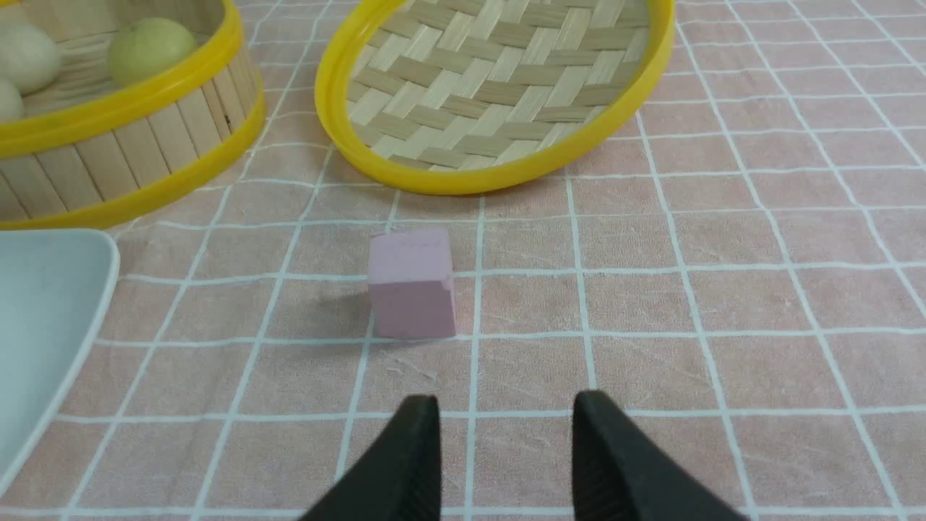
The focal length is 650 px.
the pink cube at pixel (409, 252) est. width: 3.5 cm
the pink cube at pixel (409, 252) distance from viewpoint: 28.1 cm
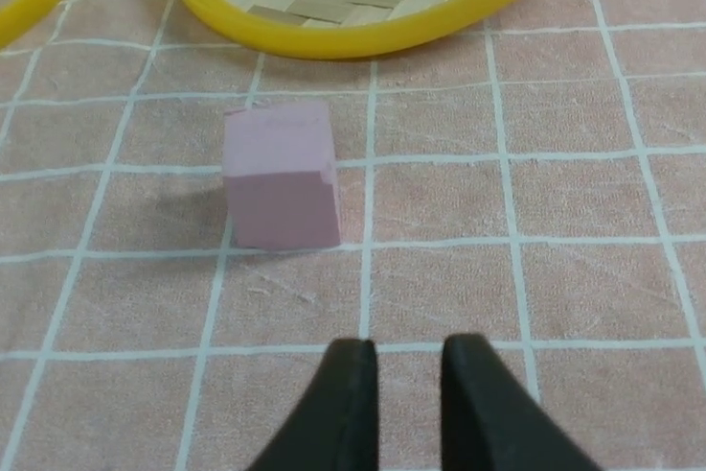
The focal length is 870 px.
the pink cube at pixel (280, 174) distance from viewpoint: 26.7 cm
